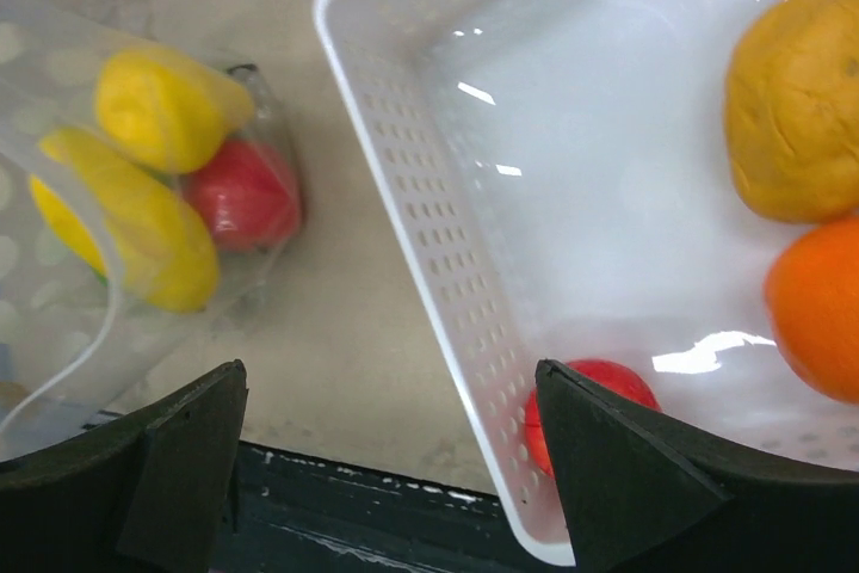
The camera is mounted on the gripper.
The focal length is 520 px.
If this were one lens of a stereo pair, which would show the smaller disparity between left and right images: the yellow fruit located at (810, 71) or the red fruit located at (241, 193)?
The red fruit.
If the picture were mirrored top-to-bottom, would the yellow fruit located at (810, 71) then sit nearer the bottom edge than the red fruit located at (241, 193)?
Yes.
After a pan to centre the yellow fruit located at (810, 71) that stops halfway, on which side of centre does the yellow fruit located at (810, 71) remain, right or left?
Right.
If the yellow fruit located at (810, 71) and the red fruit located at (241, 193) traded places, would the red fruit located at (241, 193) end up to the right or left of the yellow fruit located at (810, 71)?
Right.
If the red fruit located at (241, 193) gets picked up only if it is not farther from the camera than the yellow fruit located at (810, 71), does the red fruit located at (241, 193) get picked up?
No.
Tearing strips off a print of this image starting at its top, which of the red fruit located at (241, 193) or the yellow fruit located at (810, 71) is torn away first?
The yellow fruit.
